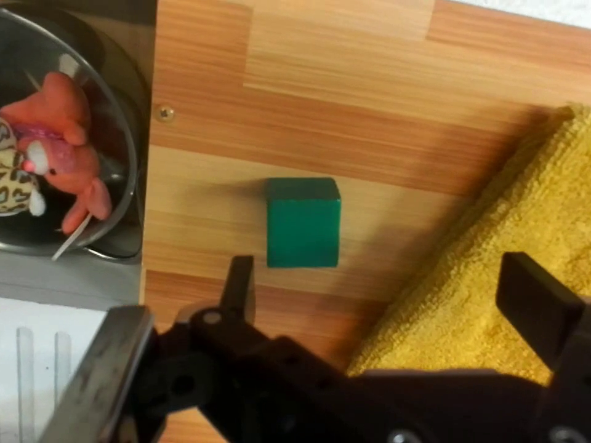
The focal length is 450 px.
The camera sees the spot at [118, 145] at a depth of 252 mm.
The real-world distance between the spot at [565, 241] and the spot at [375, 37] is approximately 120 mm.
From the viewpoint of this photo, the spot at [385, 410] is 75 mm away.
